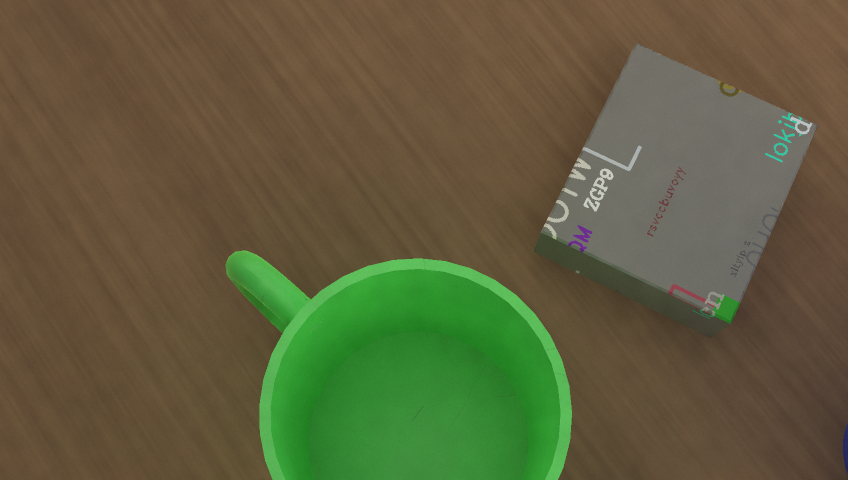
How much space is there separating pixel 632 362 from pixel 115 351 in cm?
18.6

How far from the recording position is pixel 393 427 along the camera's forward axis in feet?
1.182

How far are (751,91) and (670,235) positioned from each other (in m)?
0.082

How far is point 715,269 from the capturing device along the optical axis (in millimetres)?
352

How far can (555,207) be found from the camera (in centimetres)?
35.8

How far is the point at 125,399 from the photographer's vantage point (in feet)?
1.206

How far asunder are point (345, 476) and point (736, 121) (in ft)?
0.608

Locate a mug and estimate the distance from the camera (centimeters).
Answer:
[407,376], 36.5 centimeters

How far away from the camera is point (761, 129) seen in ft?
1.199

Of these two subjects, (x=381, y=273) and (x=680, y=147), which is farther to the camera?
(x=680, y=147)

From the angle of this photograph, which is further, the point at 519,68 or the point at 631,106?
the point at 519,68

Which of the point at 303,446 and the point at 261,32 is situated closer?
the point at 303,446

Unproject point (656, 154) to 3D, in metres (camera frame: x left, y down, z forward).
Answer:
(-0.082, -0.030, 0.363)

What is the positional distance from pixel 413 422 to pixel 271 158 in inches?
4.47

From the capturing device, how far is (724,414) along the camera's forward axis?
36.5 cm

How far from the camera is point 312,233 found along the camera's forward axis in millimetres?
384

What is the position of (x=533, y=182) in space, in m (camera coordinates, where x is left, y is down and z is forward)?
(-0.041, -0.022, 0.389)

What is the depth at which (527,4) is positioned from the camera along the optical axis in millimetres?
410
